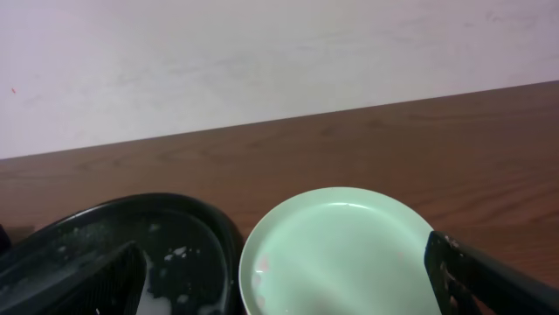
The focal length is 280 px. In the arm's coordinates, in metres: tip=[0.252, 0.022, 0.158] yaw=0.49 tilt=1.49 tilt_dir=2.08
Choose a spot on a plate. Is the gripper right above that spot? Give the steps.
Plate: at (334, 249)
Spot straight below the gripper: below the image
Error right in the image ≈ 0.028 m
Error up in the image ≈ 0.142 m
Image right, in the arm's axes = (cos(yaw), sin(yaw)) = (cos(0.49), sin(0.49)) = (0.882, 0.471)
Image up, in the arm's axes = (-sin(yaw), cos(yaw)) = (-0.471, 0.882)
Move = error right × image right + error up × image up = 0.028 × (0.882, 0.471) + 0.142 × (-0.471, 0.882) = (-0.042, 0.138) m
New position = tip + move = (0.252, 0.022) + (-0.042, 0.138) = (0.210, 0.160) m
Distance to move = √((-0.042)² + 0.138²) = 0.144 m
Lined up (within 0.02 m)? 0.144 ≥ 0.02, so no
